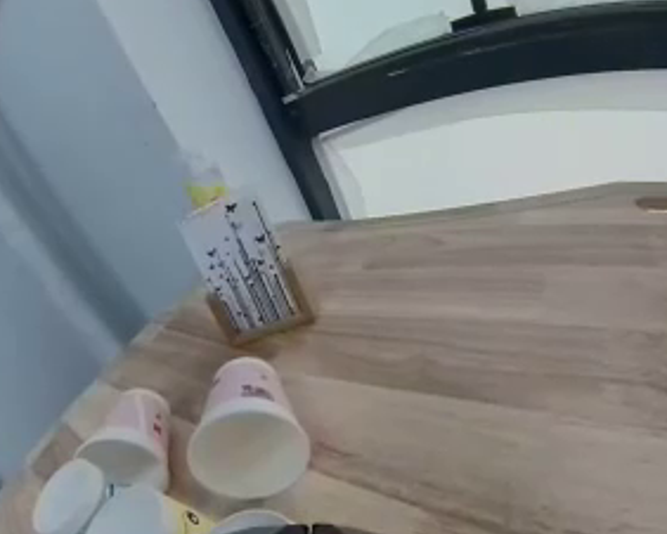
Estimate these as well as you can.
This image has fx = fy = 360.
the surface at (x=22, y=124) or the surface at (x=109, y=298) farther away: the surface at (x=109, y=298)
the surface at (x=176, y=204) distance to camera: 72.4 centimeters
farther-by the surface at (x=341, y=107) vs the surface at (x=542, y=218): 39.0 centimeters
range the surface at (x=176, y=204) to the surface at (x=318, y=124): 35.4 centimeters
depth of the surface at (x=8, y=176): 95.5 centimeters
the surface at (x=318, y=124) camera depth: 79.9 centimeters
range the surface at (x=8, y=176) to the surface at (x=542, y=218): 145.6 centimeters
